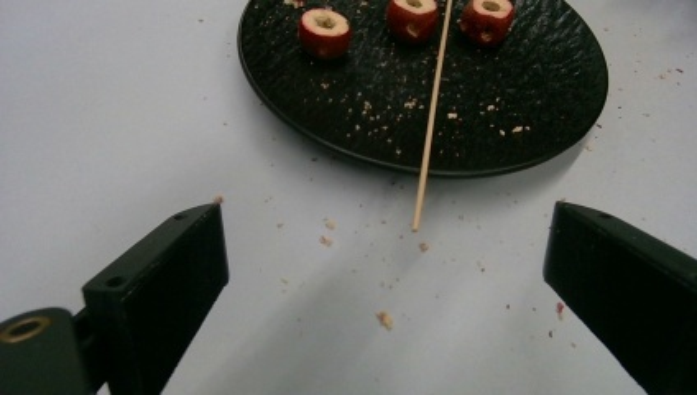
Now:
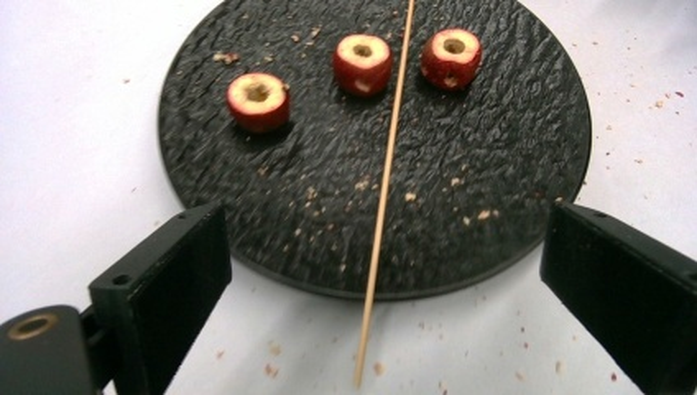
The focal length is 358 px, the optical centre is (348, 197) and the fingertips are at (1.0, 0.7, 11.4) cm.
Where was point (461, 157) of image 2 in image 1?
[495, 93]
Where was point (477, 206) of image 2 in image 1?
[511, 124]
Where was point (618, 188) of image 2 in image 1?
[629, 132]
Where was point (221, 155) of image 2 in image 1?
[289, 70]
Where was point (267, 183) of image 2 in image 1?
[329, 94]
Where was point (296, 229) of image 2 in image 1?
[356, 125]
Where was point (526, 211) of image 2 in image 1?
[554, 128]
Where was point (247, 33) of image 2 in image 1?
out of view
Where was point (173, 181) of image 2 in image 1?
[250, 79]
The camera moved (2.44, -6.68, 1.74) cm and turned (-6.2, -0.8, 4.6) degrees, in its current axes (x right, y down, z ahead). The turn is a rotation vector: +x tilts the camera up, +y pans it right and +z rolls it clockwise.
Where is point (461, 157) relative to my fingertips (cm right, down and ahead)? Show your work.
Same point in image 1: (495, 93)
Lens distortion: small
Corrected for the turn = (495, 93) rotated by (6.2, 0.8, -4.6) degrees = (496, 36)
Shift in y = 36 - 157 = -121 px
Pixels from centre = 36 - 197 = -161 px
Depth = (focal length * move down - pixels from centre * move ahead) / shift = (358 * (-6.68) - (-161) * 1.74) / (-121) = (-2391.44 - (-280.14)) / (-121) = -2111.3 / (-121) = 17.4 cm
Right of the camera = (x - centre x) * depth / focal length = (461 - 348) * 17.4 / 358 = 5.5 cm
Down from the camera = (y - centre y) * depth / focal length = (157 - 197) * 17.4 / 358 = -1.9 cm
Offset = (right, down, depth) - fingertips = (5.5, -1.9, 17.4) - (1.0, 0.7, 11.4) = (4.5, -2.6, 6.0) cm
Between the fingers? no
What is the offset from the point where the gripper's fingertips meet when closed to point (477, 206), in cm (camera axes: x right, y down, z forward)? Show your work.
Same point in image 1: (511, 124)
Lens distortion: small
Corrected for the turn = (511, 124) rotated by (6.2, 0.8, -4.6) degrees = (514, 68)
Shift in y = 68 - 206 = -138 px
Pixels from centre = 68 - 197 = -129 px
Depth = (focal length * move down - pixels from centre * move ahead) / shift = (358 * (-6.68) - (-129) * 1.74) / (-138) = (-2391.44 - (-224.46)) / (-138) = -2166.98 / (-138) = 15.7 cm
Right of the camera = (x - centre x) * depth / focal length = (477 - 348) * 15.7 / 358 = 5.7 cm
Down from the camera = (y - centre y) * depth / focal length = (206 - 197) * 15.7 / 358 = 0.4 cm
Offset = (right, down, depth) - fingertips = (5.7, 0.4, 15.7) - (1.0, 0.7, 11.4) = (4.7, -0.3, 4.3) cm
Between the fingers? no
